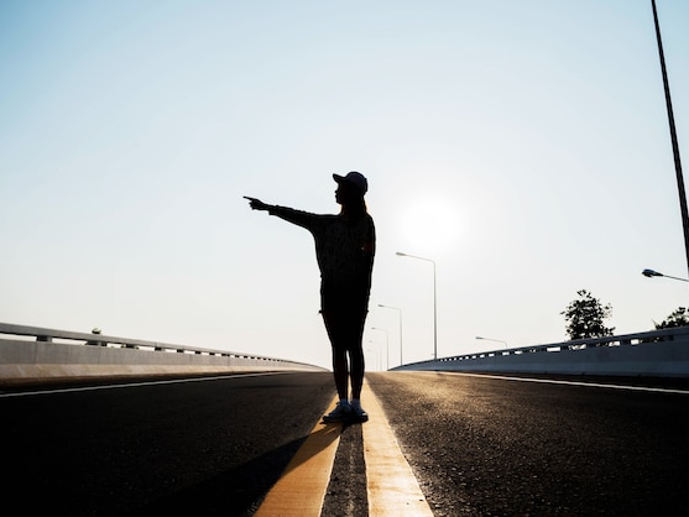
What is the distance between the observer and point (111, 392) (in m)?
7.35

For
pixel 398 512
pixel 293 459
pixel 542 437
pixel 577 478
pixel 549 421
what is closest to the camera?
pixel 398 512

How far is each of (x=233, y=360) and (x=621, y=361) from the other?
55.8ft

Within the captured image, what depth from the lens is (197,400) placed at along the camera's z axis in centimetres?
661

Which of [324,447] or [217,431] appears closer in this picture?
[324,447]

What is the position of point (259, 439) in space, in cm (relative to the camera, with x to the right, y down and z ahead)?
(-57, 120, 375)

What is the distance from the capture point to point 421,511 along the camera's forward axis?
6.56 feet

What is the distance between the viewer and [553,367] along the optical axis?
1721 cm

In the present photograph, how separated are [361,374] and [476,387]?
4606mm

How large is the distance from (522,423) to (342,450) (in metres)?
1.79

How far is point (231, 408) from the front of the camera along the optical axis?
18.6 feet

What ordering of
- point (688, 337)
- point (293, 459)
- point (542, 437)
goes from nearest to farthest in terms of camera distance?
1. point (293, 459)
2. point (542, 437)
3. point (688, 337)

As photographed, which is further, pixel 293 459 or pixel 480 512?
pixel 293 459

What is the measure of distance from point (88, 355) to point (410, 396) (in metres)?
7.79

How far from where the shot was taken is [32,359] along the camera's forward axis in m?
10.0

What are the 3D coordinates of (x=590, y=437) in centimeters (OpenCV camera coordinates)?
(162, 118, 372)

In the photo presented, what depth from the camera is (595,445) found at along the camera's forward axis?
3387 millimetres

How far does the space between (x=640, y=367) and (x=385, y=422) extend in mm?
9700

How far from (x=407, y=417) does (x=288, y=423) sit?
109cm

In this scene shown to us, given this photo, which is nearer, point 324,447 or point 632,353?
point 324,447

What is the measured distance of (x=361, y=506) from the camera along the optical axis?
6.75 ft

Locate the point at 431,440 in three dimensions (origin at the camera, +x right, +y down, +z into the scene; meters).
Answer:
(0.56, 1.18, 3.65)

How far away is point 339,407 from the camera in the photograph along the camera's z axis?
5.00m
